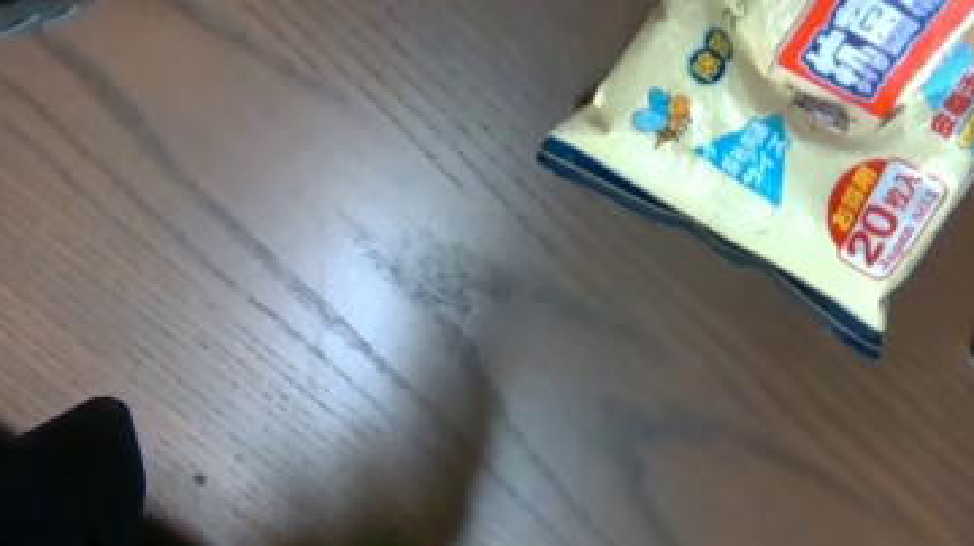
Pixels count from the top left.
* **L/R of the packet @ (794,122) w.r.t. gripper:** right
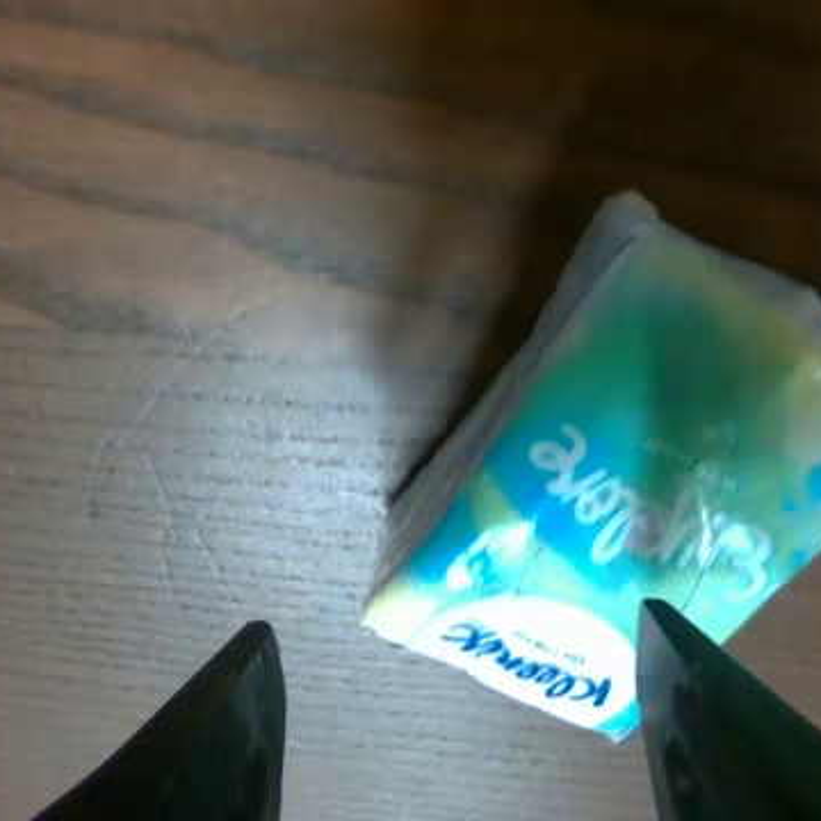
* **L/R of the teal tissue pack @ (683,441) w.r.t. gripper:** right
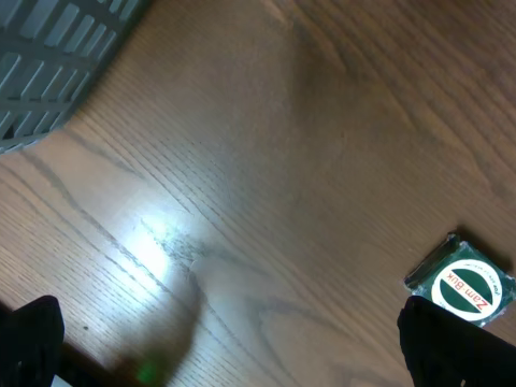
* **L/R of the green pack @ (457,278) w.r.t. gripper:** right
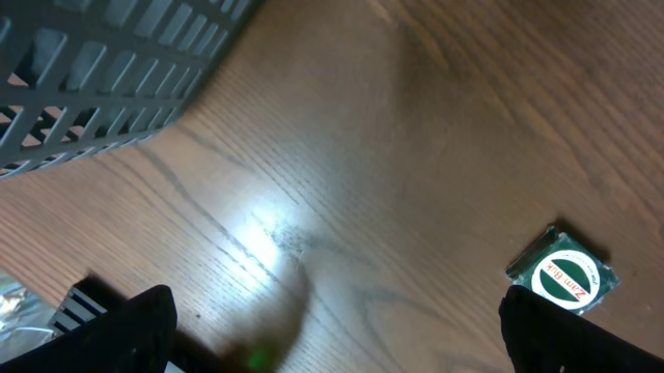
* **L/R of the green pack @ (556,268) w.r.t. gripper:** right
